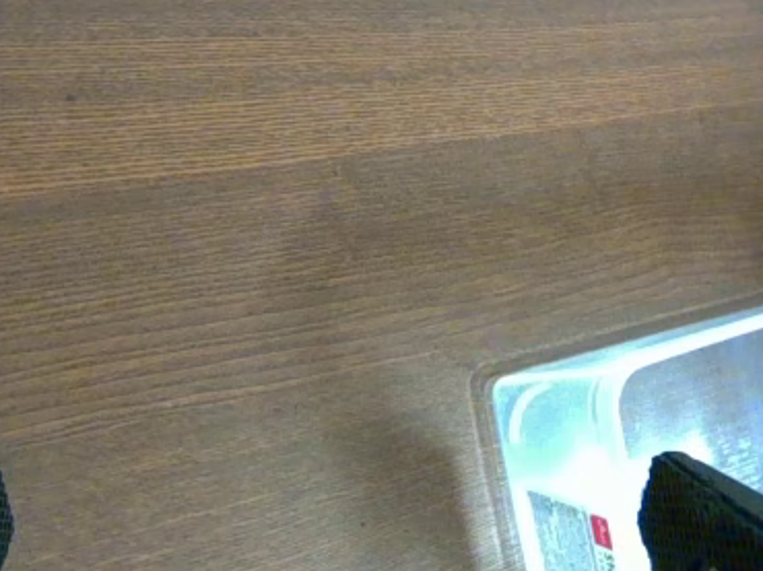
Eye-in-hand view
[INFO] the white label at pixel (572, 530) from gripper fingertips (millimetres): 234
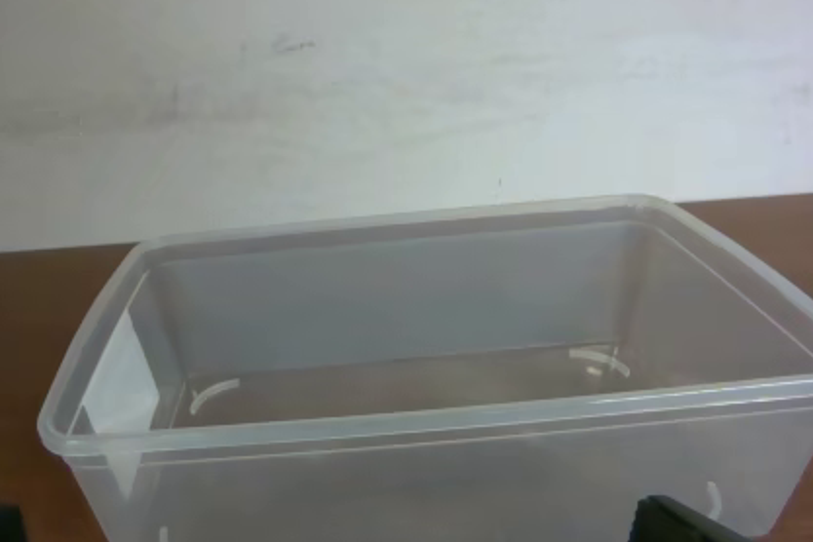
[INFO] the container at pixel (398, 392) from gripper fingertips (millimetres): 301
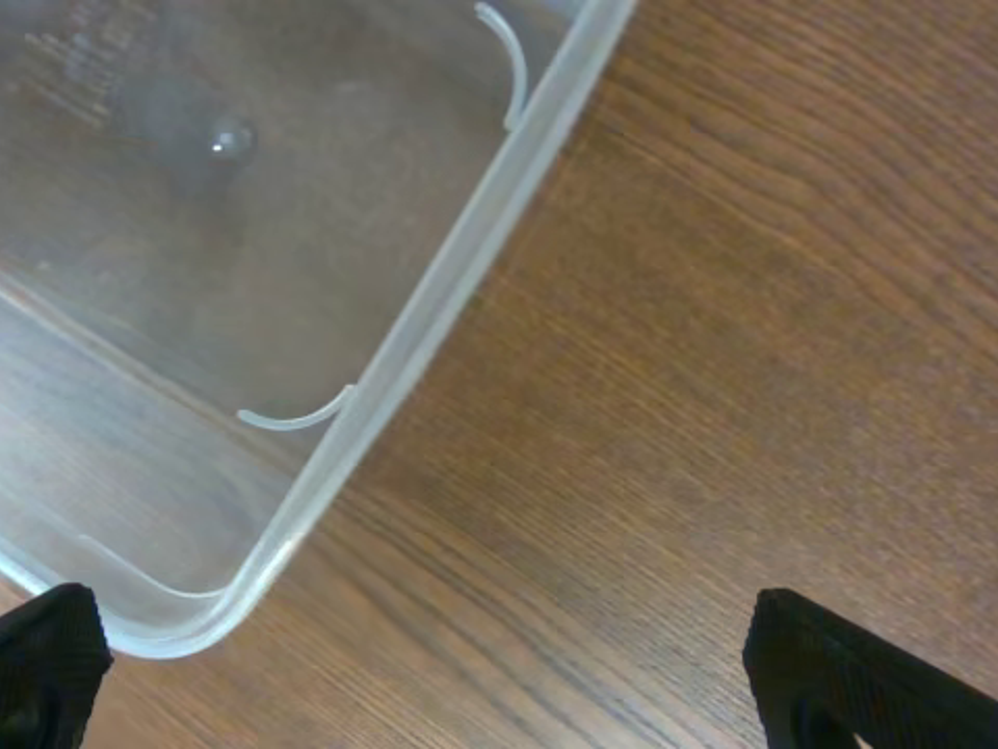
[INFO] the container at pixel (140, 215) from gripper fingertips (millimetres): 177
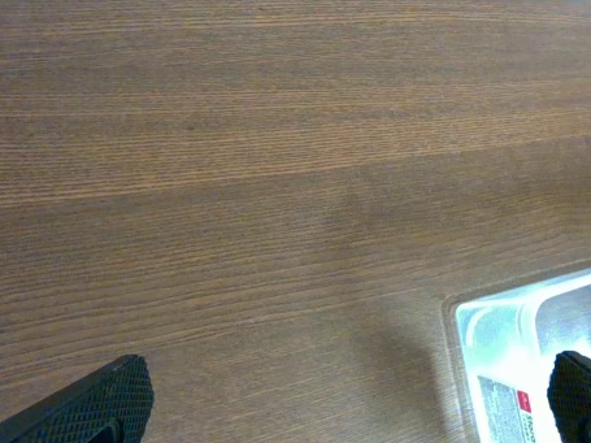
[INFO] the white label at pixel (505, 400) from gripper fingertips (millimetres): 233
